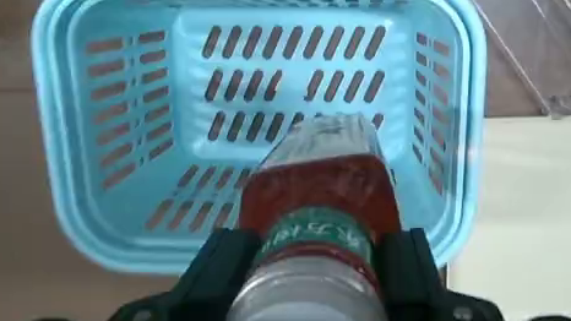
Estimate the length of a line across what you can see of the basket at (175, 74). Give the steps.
Actual size ≈ 32.0 cm
Edge pixels: (41, 122), (481, 116)
Size in pixels = √((481 - 41)² + (122 - 116)²) = 440 px
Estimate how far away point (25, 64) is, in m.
0.523
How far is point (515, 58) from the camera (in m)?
0.504
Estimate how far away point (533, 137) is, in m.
0.521
